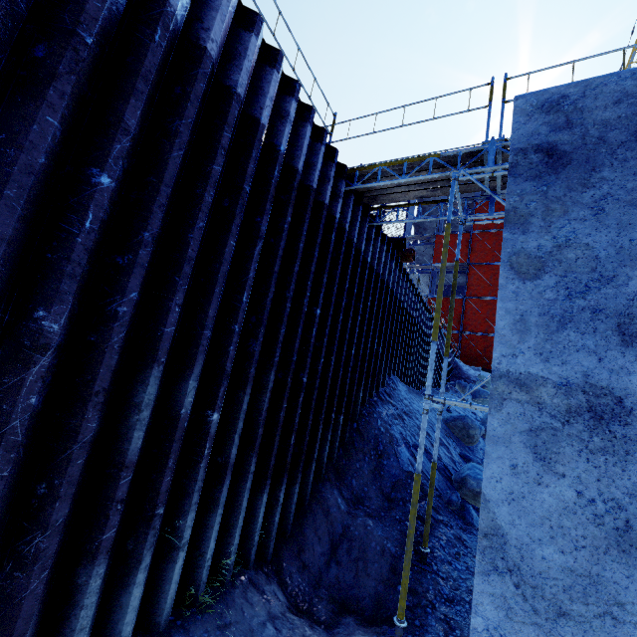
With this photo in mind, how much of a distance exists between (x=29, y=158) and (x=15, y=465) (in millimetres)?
2295

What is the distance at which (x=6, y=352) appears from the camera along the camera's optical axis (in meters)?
2.39

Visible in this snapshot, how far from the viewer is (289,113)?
4961 mm

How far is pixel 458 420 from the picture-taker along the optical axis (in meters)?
11.3

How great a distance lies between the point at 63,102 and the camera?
249cm

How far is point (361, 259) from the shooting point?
25.7ft

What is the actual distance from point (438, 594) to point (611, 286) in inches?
238

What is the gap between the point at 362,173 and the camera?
22.8ft

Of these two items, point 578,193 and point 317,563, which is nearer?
point 578,193

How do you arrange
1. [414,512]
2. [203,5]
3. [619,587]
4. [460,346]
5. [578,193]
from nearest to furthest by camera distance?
[619,587], [578,193], [203,5], [414,512], [460,346]

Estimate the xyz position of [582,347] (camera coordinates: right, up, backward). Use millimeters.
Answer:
(895, -99, -1078)

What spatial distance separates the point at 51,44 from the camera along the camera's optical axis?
2455 mm

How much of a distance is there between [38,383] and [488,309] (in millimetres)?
37347

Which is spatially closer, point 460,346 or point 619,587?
point 619,587

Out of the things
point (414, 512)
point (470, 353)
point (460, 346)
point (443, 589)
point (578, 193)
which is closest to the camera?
point (578, 193)

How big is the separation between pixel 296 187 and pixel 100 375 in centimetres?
392

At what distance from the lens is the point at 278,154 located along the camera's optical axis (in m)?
4.81

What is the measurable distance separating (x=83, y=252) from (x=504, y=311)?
3.10 m

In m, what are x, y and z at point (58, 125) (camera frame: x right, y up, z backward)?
(-2.03, 1.51, -2.49)

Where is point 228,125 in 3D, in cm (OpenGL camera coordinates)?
(-111, 238, -393)

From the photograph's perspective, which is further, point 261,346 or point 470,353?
point 470,353

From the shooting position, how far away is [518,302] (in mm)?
1206

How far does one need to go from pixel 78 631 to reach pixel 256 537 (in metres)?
2.51
